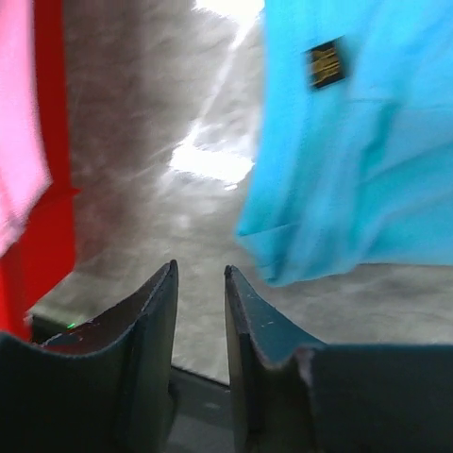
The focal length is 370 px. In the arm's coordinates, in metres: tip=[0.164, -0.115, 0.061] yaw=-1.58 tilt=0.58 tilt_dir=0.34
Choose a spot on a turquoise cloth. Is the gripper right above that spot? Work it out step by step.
Turquoise cloth: pixel (388, 164)
Spot straight below the gripper: (228, 227)
Offset right in the image ~ 0.075 m
Offset up in the image ~ 0.040 m
Image right, in the arm's axes = (cos(yaw), sin(yaw)) = (cos(-1.58), sin(-1.58)) = (-0.009, -1.000)
Image up, in the arm's axes = (-sin(yaw), cos(yaw)) = (1.000, -0.009)
Move = offset right * image right + offset up * image up = 0.075 * (-0.009, -1.000) + 0.040 * (1.000, -0.009) = (0.039, -0.075) m
Goal = tip + move = (0.164, -0.115) + (0.039, -0.075) = (0.203, -0.190) m
Length of the move = sqrt(0.039**2 + (-0.075)**2) = 0.085 m
Lined up (within 0.02 m)? 0.085 >= 0.02, so no
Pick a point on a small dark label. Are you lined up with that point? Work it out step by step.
Small dark label: pixel (325, 61)
Spot straight below the gripper: (228, 227)
Offset right in the image ~ 0.042 m
Offset up in the image ~ 0.082 m
Image right, in the arm's axes = (cos(yaw), sin(yaw)) = (cos(-1.58), sin(-1.58)) = (-0.009, -1.000)
Image up, in the arm's axes = (-sin(yaw), cos(yaw)) = (1.000, -0.009)
Move = offset right * image right + offset up * image up = 0.042 * (-0.009, -1.000) + 0.082 * (1.000, -0.009) = (0.082, -0.043) m
Goal = tip + move = (0.164, -0.115) + (0.082, -0.043) = (0.246, -0.158) m
Length of the move = sqrt(0.082**2 + (-0.043)**2) = 0.093 m
Lined up (within 0.02 m)? 0.093 >= 0.02, so no
